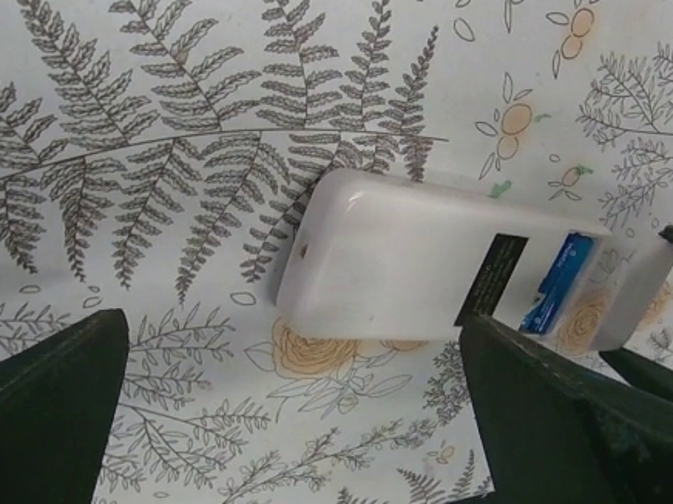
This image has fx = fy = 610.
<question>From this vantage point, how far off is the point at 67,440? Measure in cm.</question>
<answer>10.9</answer>
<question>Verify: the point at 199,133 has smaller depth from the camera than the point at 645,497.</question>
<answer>no</answer>
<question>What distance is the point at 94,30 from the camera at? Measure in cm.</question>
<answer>13.5</answer>
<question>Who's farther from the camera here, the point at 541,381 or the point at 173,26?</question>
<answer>point at 173,26</answer>
